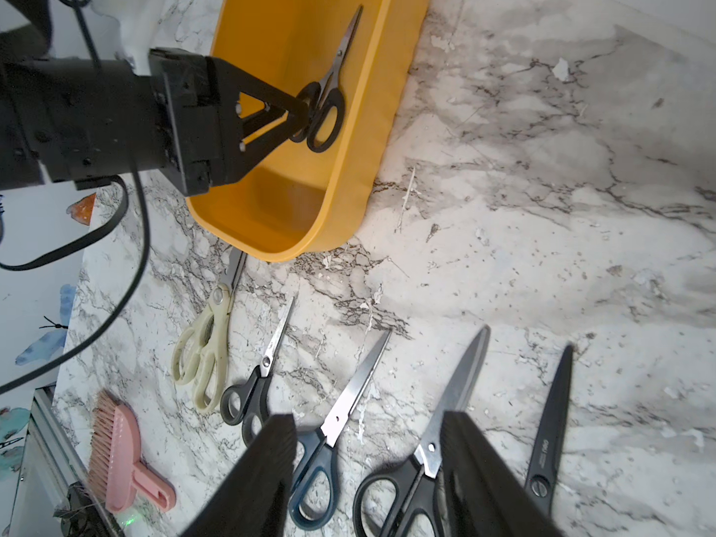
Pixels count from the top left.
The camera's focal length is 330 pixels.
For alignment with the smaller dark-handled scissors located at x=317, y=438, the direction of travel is left.
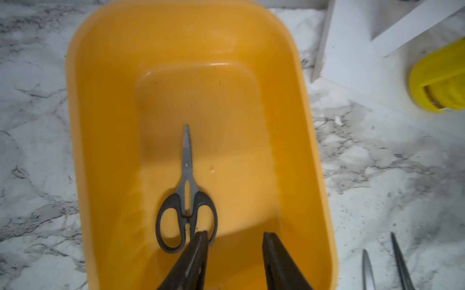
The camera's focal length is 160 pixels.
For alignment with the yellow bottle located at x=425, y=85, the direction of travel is right.
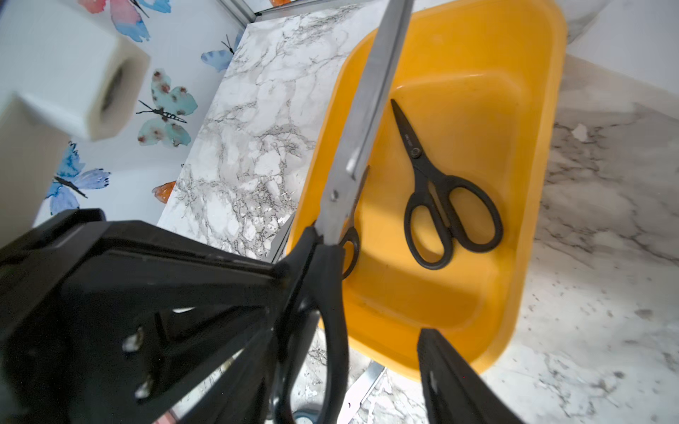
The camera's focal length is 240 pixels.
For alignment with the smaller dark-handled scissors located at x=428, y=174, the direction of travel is right.
